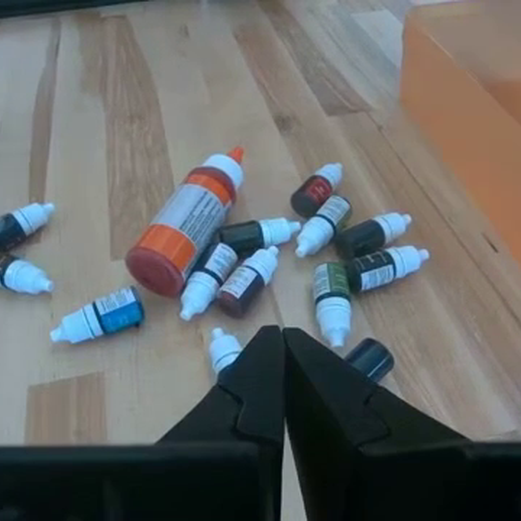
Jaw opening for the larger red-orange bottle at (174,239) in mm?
34 mm or so.

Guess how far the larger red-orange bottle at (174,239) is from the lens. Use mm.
Its depth is about 252 mm.

